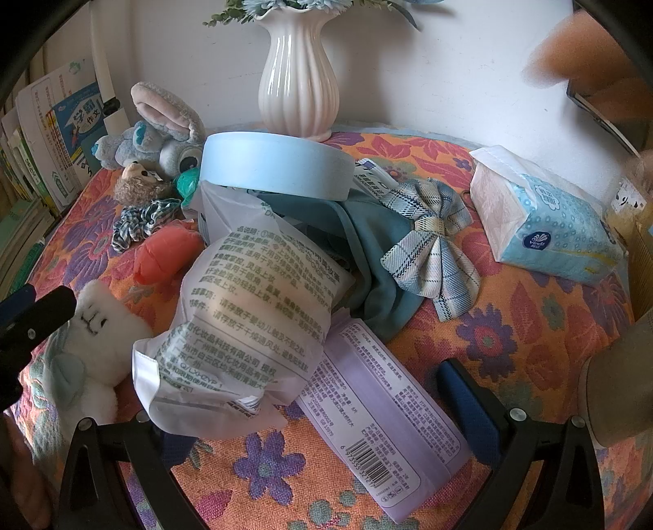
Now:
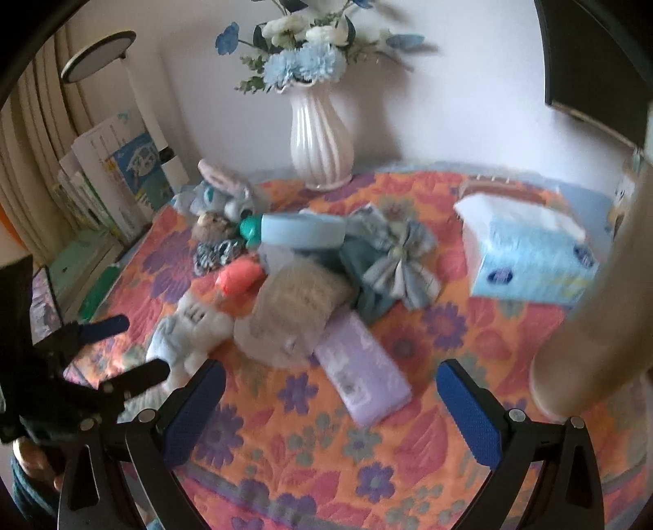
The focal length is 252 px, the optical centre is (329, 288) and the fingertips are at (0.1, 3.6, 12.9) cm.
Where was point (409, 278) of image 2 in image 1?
[448, 266]
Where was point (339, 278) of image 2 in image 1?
[334, 259]
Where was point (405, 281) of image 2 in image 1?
[443, 270]
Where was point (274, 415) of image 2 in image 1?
[233, 501]
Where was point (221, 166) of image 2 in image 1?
[161, 91]
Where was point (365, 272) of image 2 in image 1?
[385, 251]
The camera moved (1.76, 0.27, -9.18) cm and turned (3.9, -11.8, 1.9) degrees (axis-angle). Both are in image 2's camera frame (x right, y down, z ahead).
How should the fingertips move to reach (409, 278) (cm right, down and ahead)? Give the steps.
Match in image 1: (448, 266)
Lens distortion: small
Corrected for the turn = (448, 266) rotated by (-3.9, 11.8, -1.9) degrees = (518, 276)
Disparity in x = 518 - 409 = 109 px
Pixels from centre = 518 - 329 = 189 px
Depth = (focal length * move right - pixels from centre * move ahead) / disparity = (252 * 1.76 - 189 * (-9.18)) / 109 = (443.52 - (-1735.02)) / 109 = 2178.54 / 109 = 20.0 cm
Right of the camera ~ 6.6 cm
Down from the camera ~ -0.8 cm
Offset = (right, down, depth) - fingertips = (6.6, -0.8, 20.0) - (0.1, 3.6, 12.9) = (6.5, -4.4, 7.1) cm
Between the fingers? no
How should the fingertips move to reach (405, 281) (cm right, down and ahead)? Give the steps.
Match in image 1: (443, 270)
Lens distortion: small
Corrected for the turn = (443, 270) rotated by (-3.9, 11.8, -1.9) degrees = (512, 281)
Disparity in x = 512 - 405 = 107 px
Pixels from centre = 512 - 329 = 183 px
Depth = (focal length * move right - pixels from centre * move ahead) / disparity = (252 * 1.76 - 183 * (-9.18)) / 107 = (443.52 - (-1679.94)) / 107 = 2123.46 / 107 = 19.8 cm
Right of the camera ~ 6.2 cm
Down from the camera ~ -0.6 cm
Offset = (right, down, depth) - fingertips = (6.2, -0.6, 19.8) - (0.1, 3.6, 12.9) = (6.1, -4.2, 6.9) cm
Between the fingers? no
